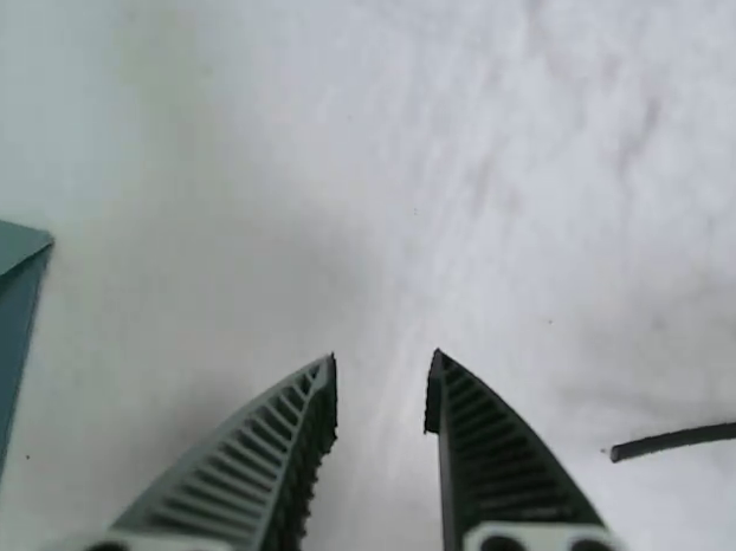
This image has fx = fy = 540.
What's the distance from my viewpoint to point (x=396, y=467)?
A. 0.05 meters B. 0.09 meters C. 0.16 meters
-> C
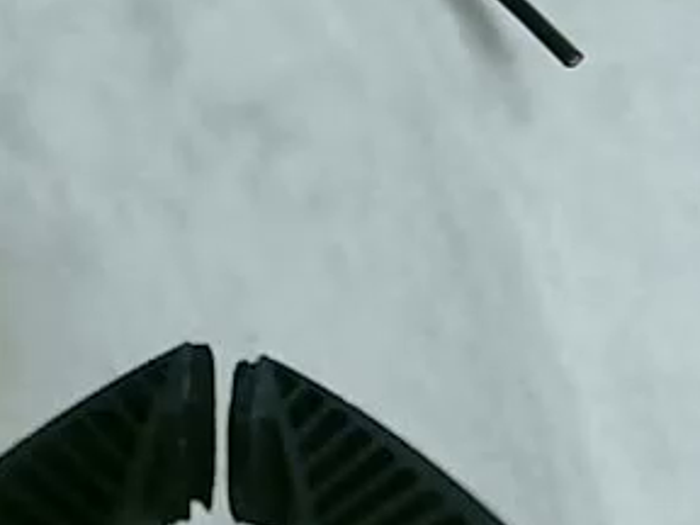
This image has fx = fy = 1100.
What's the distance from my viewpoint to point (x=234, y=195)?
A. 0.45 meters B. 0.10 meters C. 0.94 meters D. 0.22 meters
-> D
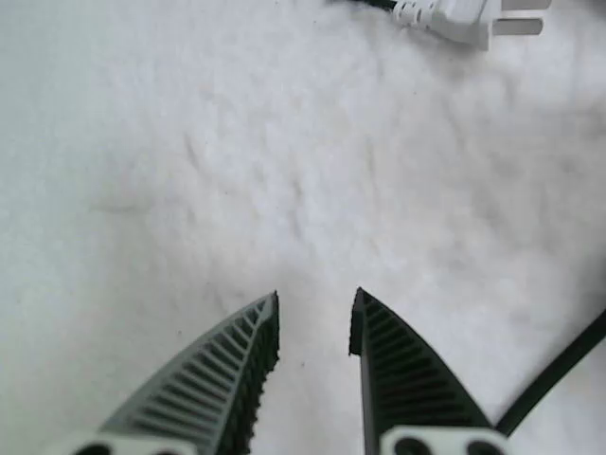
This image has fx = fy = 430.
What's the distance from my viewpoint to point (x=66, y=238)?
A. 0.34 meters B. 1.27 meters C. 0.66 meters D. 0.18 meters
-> D
